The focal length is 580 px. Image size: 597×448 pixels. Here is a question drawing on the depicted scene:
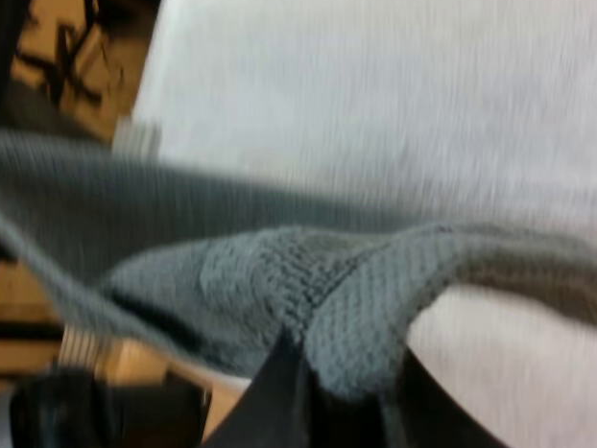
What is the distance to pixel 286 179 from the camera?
539mm

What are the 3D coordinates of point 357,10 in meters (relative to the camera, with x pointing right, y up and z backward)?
(0.052, 0.188, -0.517)

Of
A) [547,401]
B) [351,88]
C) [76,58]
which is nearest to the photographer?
[547,401]

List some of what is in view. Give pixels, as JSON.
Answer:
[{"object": "towel", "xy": [309, 281]}]

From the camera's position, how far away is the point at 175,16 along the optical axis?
0.73 metres

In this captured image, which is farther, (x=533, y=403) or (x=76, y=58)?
(x=76, y=58)

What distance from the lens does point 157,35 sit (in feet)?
2.45

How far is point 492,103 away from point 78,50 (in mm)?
2649

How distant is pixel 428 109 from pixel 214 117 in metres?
0.27

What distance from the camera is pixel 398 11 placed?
0.48 meters

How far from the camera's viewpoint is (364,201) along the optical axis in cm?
47.0

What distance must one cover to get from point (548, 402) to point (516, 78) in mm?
212

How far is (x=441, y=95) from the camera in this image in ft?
1.44

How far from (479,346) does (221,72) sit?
40.9 centimetres

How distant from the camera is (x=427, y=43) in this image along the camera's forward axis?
45.7 centimetres

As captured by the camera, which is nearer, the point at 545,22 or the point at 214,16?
the point at 545,22

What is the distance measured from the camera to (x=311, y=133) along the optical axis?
52.7cm

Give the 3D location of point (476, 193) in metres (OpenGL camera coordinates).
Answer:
(0.123, 0.021, -0.404)
